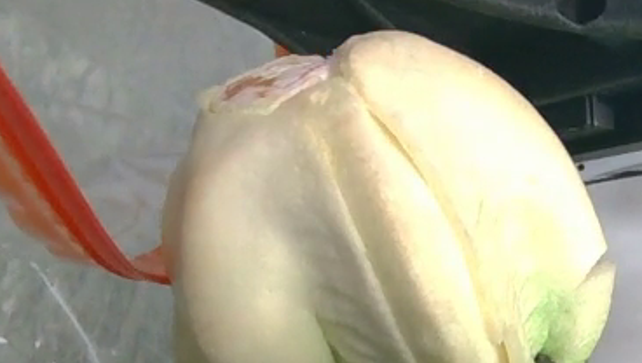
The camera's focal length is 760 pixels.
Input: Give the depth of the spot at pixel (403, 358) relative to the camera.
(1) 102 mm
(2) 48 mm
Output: (1) 102 mm
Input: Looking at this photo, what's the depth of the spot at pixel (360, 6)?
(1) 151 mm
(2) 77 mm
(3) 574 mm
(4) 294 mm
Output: (1) 151 mm
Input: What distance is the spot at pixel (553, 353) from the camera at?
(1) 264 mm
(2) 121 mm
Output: (2) 121 mm
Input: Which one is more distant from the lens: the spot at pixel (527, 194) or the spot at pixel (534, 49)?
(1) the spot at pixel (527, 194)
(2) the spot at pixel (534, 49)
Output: (2) the spot at pixel (534, 49)
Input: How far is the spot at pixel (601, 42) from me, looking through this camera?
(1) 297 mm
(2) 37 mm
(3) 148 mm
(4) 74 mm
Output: (3) 148 mm
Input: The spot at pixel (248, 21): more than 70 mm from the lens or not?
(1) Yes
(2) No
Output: (1) Yes
